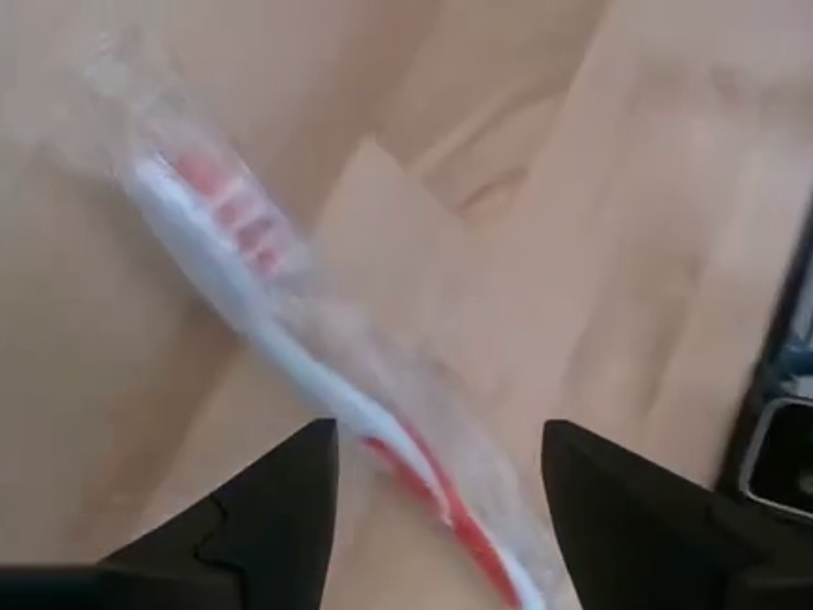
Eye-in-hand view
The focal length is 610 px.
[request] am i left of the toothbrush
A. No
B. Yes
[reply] A
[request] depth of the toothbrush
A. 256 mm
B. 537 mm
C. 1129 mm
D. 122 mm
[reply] D
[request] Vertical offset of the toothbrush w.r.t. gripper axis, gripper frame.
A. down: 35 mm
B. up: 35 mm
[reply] B
